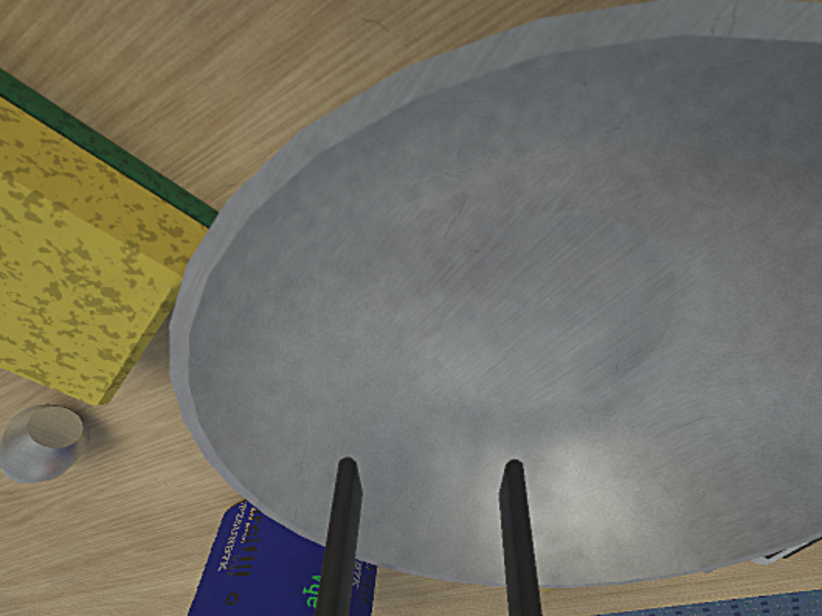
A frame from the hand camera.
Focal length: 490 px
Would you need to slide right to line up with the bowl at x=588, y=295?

Yes.

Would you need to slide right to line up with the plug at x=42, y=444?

No.

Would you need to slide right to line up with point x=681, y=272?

Yes.

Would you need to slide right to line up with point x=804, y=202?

Yes.

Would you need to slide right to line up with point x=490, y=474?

Yes.

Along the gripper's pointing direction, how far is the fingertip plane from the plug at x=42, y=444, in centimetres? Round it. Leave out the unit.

3

